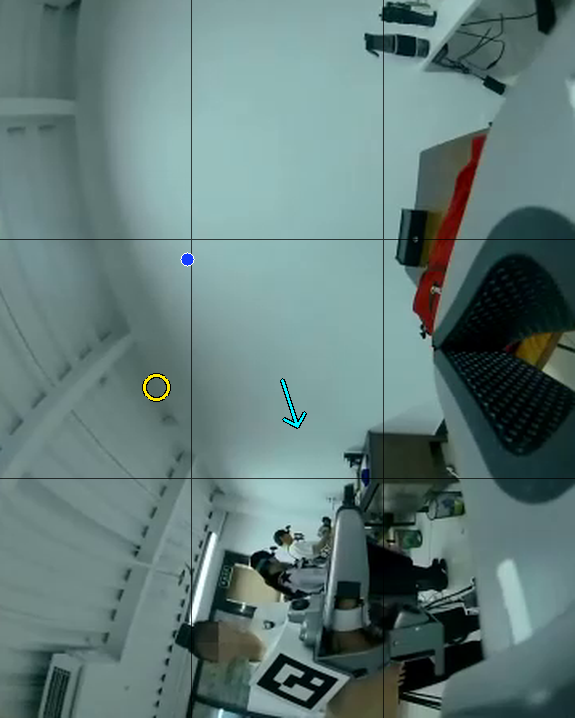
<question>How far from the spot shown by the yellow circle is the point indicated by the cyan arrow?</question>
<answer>About 1.39 meters.</answer>
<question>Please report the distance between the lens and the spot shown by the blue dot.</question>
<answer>About 1.33 meters.</answer>
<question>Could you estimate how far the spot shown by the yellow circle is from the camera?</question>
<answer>About 2.24 meters.</answer>
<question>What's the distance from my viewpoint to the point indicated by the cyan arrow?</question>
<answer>About 2.18 meters.</answer>
